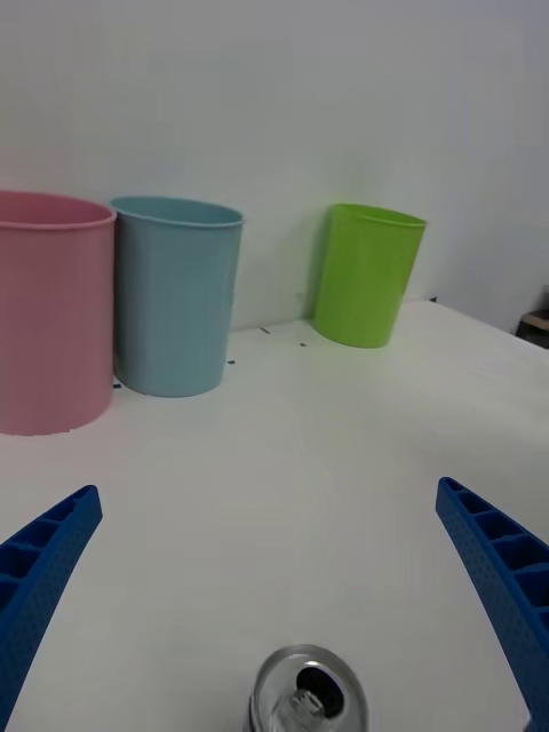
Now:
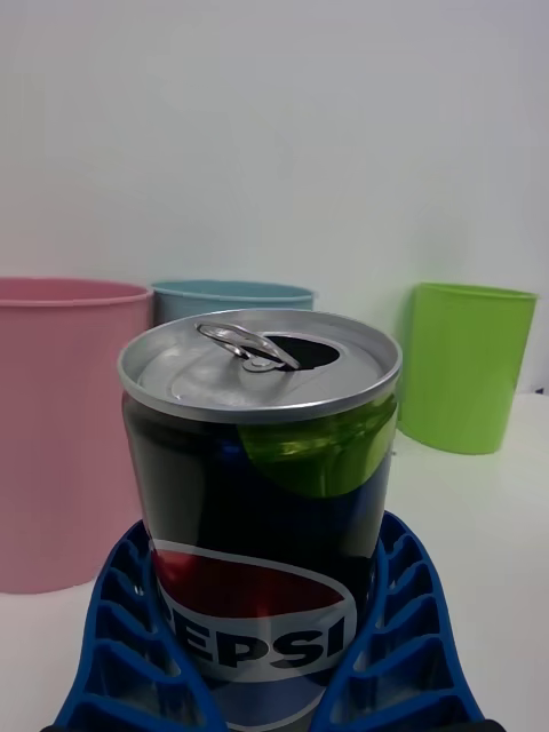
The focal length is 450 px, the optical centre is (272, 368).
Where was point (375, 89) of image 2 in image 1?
[307, 23]
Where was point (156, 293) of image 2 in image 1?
[118, 215]
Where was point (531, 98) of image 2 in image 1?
[447, 35]
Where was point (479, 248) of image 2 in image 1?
[391, 174]
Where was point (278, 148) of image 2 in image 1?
[217, 78]
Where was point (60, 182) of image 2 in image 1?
[24, 105]
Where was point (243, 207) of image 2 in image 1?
[186, 132]
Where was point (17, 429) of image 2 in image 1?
[23, 320]
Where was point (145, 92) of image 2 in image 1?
[98, 20]
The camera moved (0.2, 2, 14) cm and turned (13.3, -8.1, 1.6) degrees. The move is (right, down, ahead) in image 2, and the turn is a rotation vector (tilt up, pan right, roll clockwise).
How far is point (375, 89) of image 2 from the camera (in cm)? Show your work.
Same point in image 1: (307, 23)
Lens distortion: small
With the camera's turn undone = (307, 23) rotated by (-13.3, 8.1, -1.6) degrees = (356, 160)
Parallax in y = 160 - 89 = 71 px
Pixels from centre = 160 - 368 = -208 px
Depth = (focal length × move down - pixels from centre × move ahead) / parallax = (450 × 2 - (-208) × 14) / 71 = (900 - (-2912)) / 71 = 3812 / 71 = 53.7 cm
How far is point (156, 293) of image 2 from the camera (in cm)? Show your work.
Same point in image 1: (118, 215)
Lens distortion: small
With the camera's turn undone = (118, 215) rotated by (-13.3, 8.1, -1.6) degrees = (189, 331)
Parallax in y = 331 - 293 = 38 px
Pixels from centre = 331 - 368 = -37 px
Depth = (focal length × move down - pixels from centre × move ahead) / parallax = (450 × 2 - (-37) × 14) / 38 = (900 - (-518)) / 38 = 1418 / 38 = 37.3 cm
